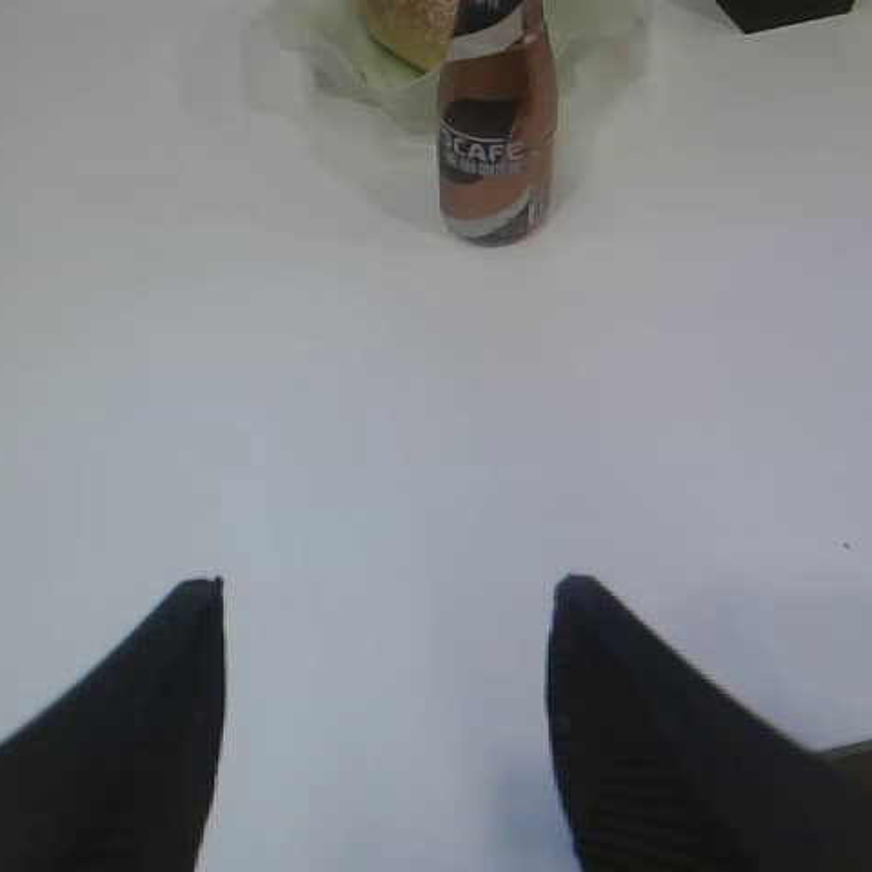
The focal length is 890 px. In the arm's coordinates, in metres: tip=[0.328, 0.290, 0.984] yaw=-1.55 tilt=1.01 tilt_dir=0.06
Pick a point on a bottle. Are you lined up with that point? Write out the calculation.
Bottle: at (498, 77)
Going straight down, the gripper lands: below the picture
Gap right in the picture ≈ 0.044 m
Gap up in the picture ≈ 0.305 m
Picture right, in the arm's axes = (cos(yaw), sin(yaw)) = (cos(-1.55), sin(-1.55)) = (0.021, -1.000)
Picture up, in the arm's axes = (-sin(yaw), cos(yaw)) = (1.000, 0.021)
Move = gap right × picture right + gap up × picture up = 0.044 × (0.021, -1.000) + 0.305 × (1.000, 0.021) = (0.306, -0.038) m
Goal = tip + move = (0.328, 0.290) + (0.306, -0.038) = (0.634, 0.252) m
Length of the move = √(0.306² + (-0.038)²) = 0.308 m
Lined up (within 0.02 m)? 0.308 ≥ 0.02, so no
